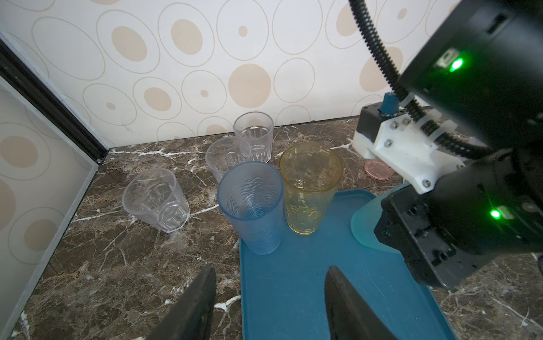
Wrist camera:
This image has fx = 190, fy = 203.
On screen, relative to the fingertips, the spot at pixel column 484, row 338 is lower.
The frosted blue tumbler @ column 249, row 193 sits 7.6 inches from the gripper's fingertips.
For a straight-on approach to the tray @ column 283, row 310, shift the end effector 0.9 inches to the right and 8.0 inches down.
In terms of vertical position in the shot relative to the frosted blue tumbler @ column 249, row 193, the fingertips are further down.
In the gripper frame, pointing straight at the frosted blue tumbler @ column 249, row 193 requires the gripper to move down.
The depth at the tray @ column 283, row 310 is 10.8 inches.
